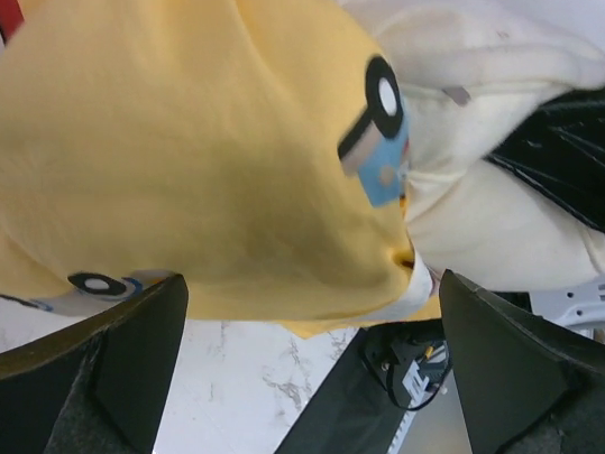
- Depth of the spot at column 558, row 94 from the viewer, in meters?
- 0.161 m
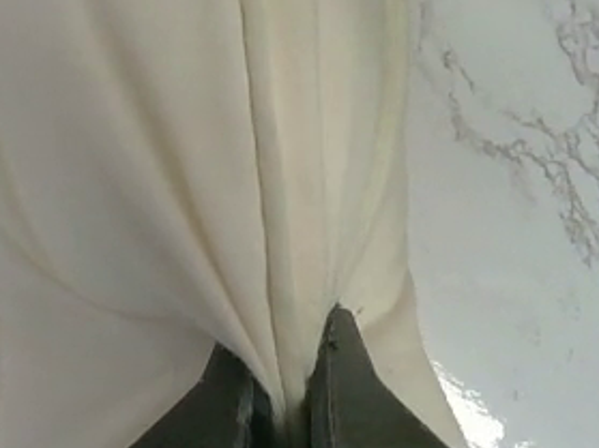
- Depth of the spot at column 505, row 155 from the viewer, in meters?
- 0.415 m
